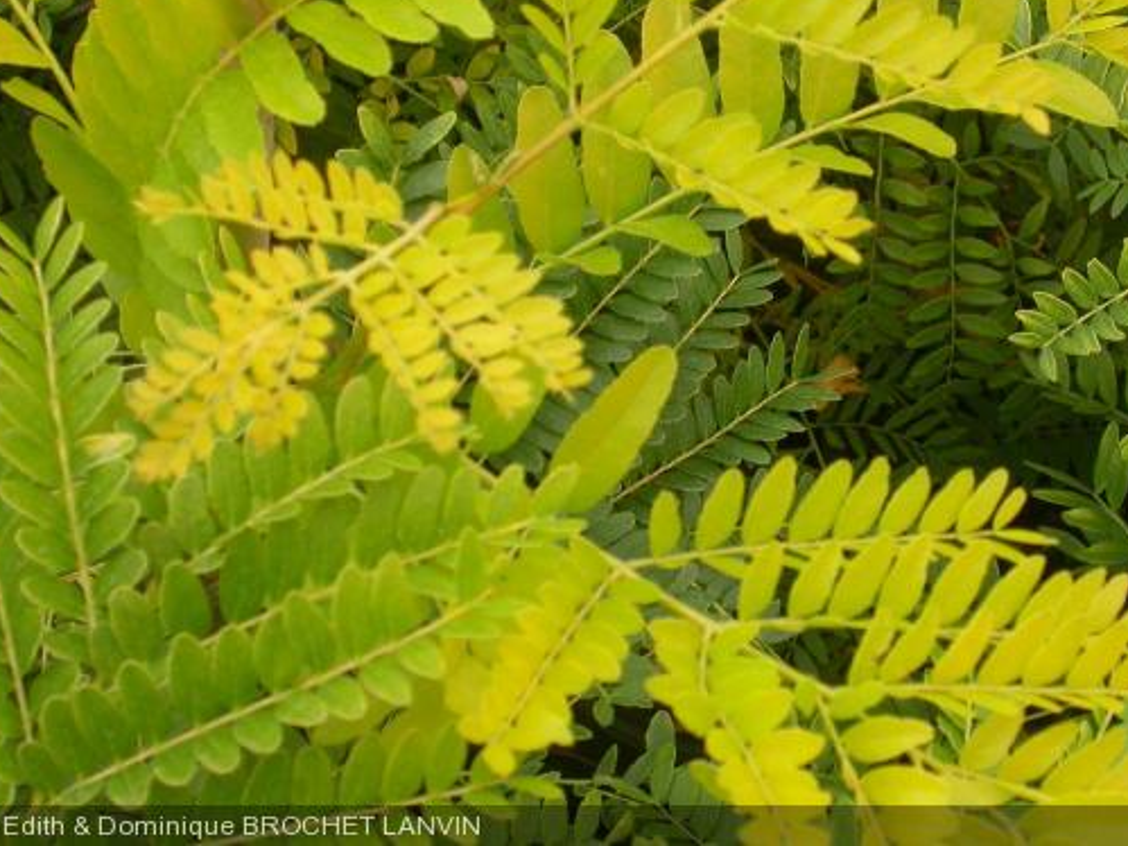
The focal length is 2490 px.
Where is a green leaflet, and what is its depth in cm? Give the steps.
Pixel: (613, 428)
Opposite edges: (564, 507), (667, 349)
Size in pixels = √((667 - 564)² + (507 - 349)²) = 189 px
Actual size ≈ 3.5 cm
Distance from the camera = focal length × actual size / size in pixels = 2490 × 3.5 / 189 = 46.1 cm
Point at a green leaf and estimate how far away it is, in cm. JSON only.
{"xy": [751, 62], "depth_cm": 47.8}
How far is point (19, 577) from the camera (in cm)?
44.0
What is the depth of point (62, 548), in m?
0.435
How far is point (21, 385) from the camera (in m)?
0.438
